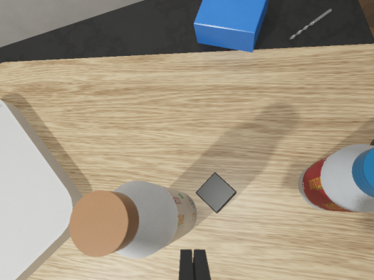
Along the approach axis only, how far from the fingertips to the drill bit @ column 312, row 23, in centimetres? The drill bit @ column 312, row 23: 19.5 centimetres.
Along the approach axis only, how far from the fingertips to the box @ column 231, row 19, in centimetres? The box @ column 231, row 19: 18.2 centimetres.
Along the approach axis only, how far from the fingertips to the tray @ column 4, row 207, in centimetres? The tray @ column 4, row 207: 14.2 centimetres.
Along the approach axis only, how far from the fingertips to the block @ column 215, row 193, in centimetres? The block @ column 215, row 193: 8.4 centimetres.
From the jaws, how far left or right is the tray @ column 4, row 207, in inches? 8.8 inches left or so.
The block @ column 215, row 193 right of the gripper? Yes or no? yes
